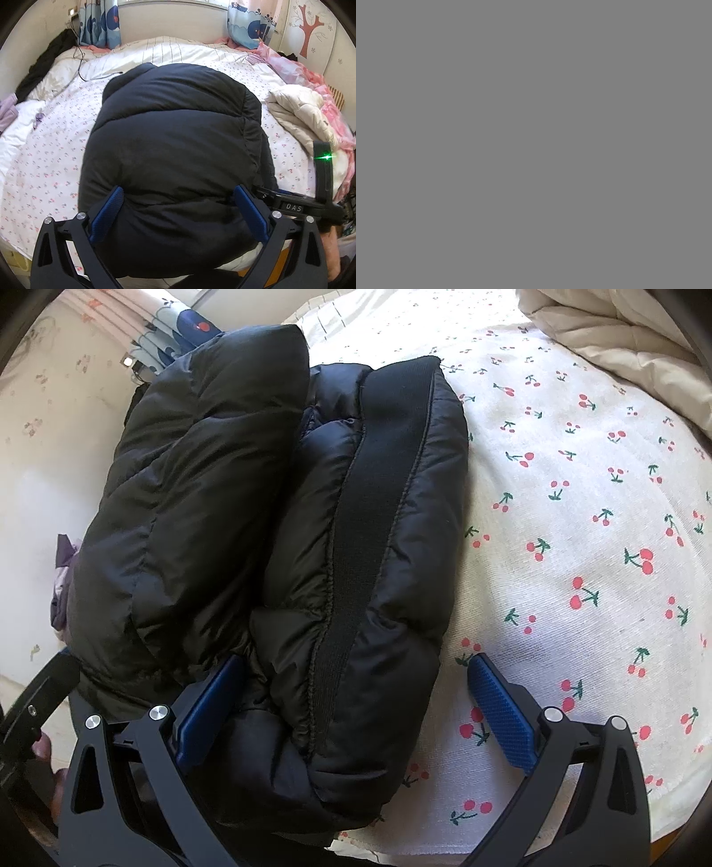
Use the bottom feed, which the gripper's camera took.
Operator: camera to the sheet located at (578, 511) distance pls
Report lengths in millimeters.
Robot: 98 millimeters
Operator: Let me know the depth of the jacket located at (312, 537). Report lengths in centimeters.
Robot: 10.4 centimeters
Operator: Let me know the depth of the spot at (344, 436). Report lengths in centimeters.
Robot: 12.5 centimeters
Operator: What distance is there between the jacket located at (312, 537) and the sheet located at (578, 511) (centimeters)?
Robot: 12.8 centimeters
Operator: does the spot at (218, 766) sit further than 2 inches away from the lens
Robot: yes
